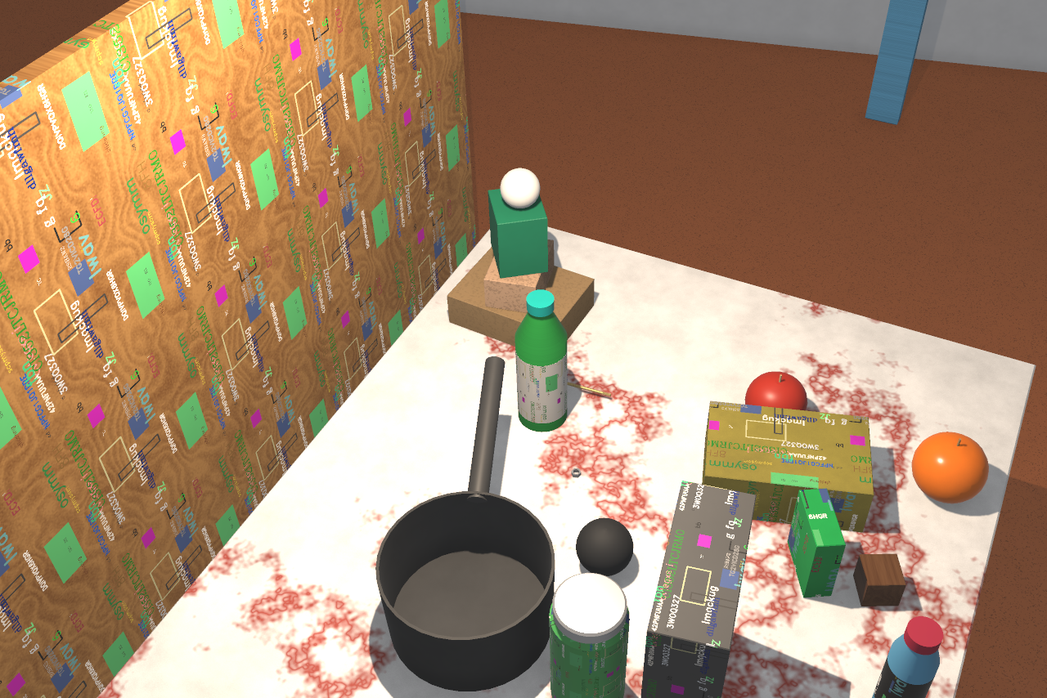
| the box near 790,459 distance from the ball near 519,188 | 43.1 cm |
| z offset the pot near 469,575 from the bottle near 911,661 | 19.4 cm |
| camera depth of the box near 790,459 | 117.5 cm |
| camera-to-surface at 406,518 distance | 109.9 cm |
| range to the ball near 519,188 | 128.8 cm |
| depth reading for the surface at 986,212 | 288.9 cm |
